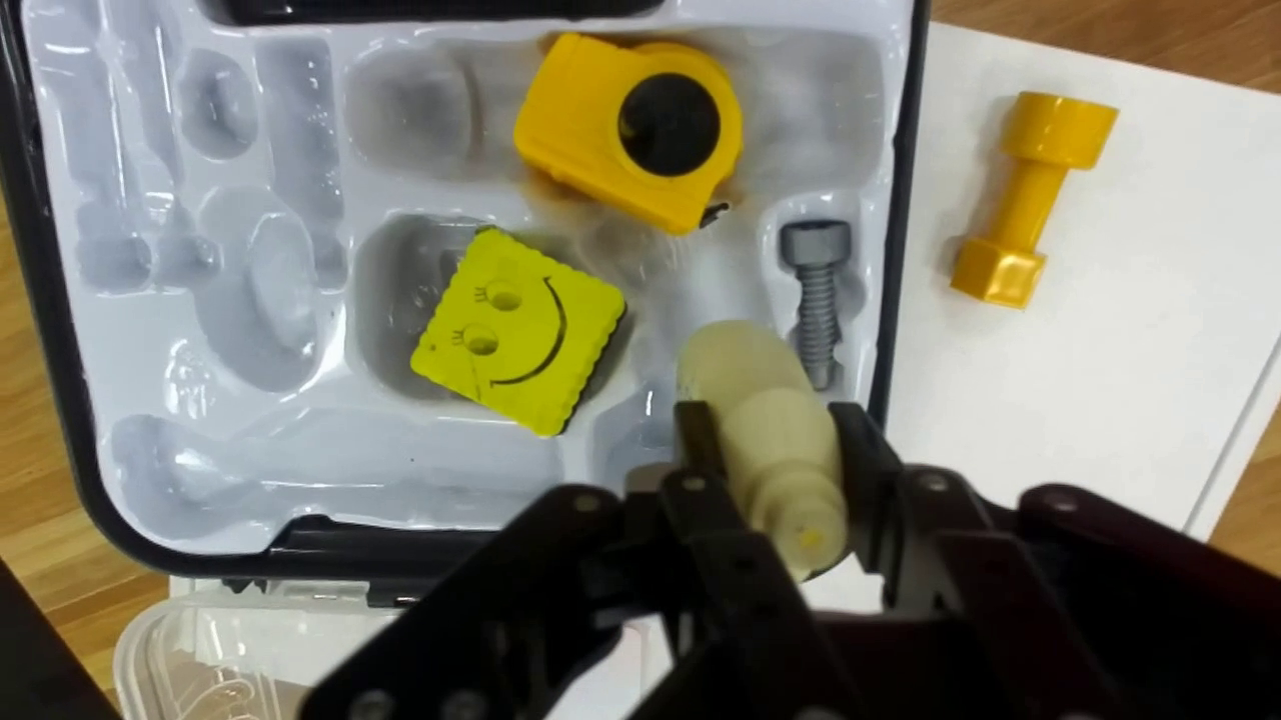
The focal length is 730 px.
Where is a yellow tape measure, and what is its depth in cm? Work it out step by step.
Pixel: (574, 114)
Endpoints: (536, 75), (735, 165)
Size in the image = sqrt((735 - 536)**2 + (165 - 75)**2) = 218 px
Physical size ~ 6.4 cm
Distance = focal length * physical size / size in the image = 730 * 6.4 / 218 = 21.4 cm
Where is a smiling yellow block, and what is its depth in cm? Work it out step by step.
Pixel: (515, 335)
Endpoints: (443, 294), (593, 369)
Size in the image = sqrt((593 - 443)**2 + (369 - 294)**2) = 168 px
Physical size ~ 5.0 cm
Distance = focal length * physical size / size in the image = 730 * 5.0 / 168 = 21.7 cm
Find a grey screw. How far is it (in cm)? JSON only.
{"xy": [817, 289], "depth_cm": 22.1}
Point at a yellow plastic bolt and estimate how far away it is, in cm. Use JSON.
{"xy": [1032, 201], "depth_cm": 24.2}
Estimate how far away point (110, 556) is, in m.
0.457
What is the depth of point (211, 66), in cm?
21.5
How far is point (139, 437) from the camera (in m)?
0.253
